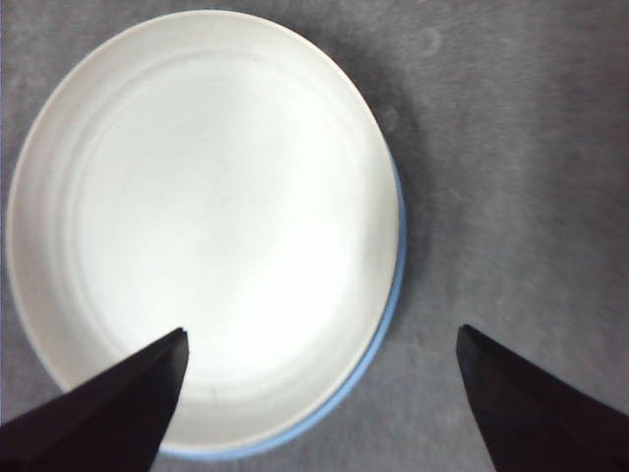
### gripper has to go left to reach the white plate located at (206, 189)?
yes

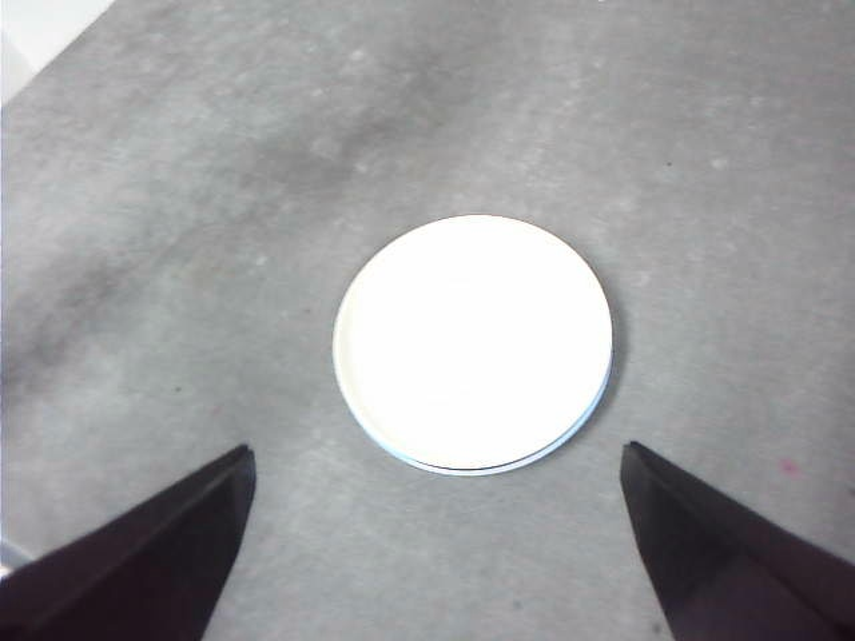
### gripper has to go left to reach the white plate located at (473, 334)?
no

